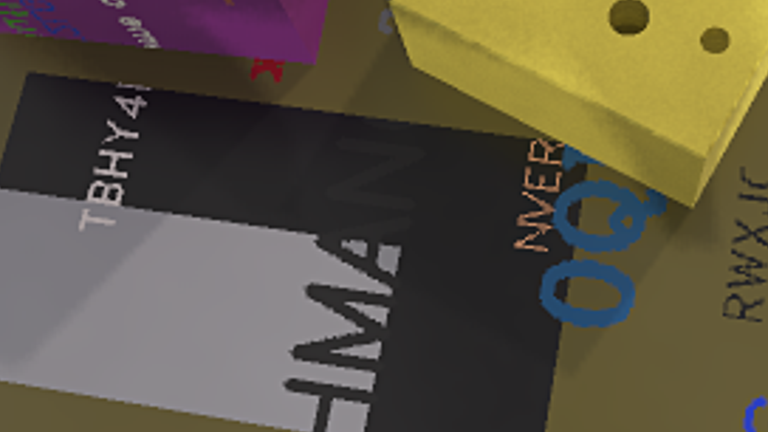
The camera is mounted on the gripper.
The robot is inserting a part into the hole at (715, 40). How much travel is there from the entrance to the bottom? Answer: 3 mm
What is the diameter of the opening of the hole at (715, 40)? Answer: 5 mm
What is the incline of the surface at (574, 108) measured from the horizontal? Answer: 89 deg
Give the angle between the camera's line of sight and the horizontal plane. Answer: 70 deg
